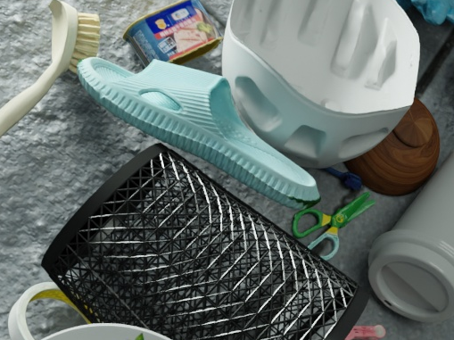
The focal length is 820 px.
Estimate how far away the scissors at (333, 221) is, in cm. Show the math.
Edges: (369, 191), (320, 257)
Actual span across the line of sight ≈ 10.0 cm
Span in pixels = √((369 - 320)² + (257 - 191)²) = 82 px
Distance = focal length · actual span / span in pixels = 820 · 10.0 / 82 = 100.0 cm
